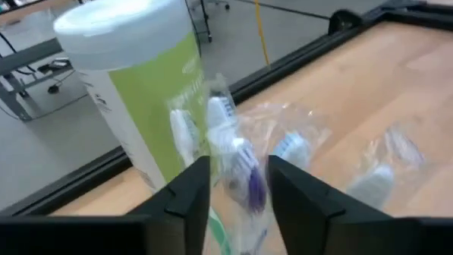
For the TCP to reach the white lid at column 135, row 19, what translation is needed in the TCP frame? left: 6.4 centimetres, up: 6.3 centimetres, forward: 8.2 centimetres
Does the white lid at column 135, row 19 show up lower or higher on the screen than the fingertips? higher
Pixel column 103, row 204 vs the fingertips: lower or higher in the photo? lower
